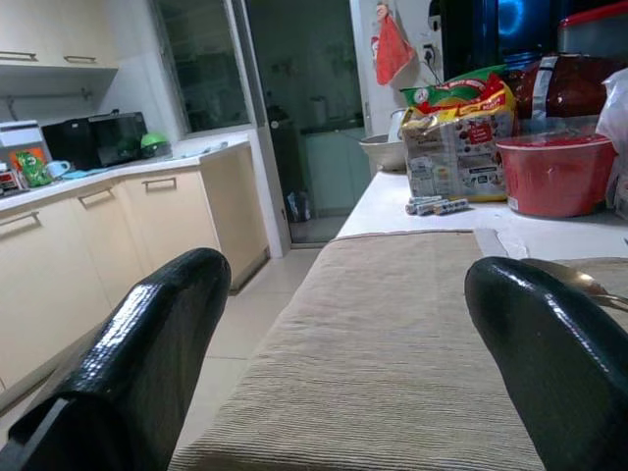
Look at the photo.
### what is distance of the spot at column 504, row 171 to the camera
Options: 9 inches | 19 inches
19 inches

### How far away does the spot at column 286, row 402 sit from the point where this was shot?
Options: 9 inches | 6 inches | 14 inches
9 inches

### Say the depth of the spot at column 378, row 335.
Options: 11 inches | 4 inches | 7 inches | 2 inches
11 inches

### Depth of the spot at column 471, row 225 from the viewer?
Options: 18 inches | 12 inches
18 inches

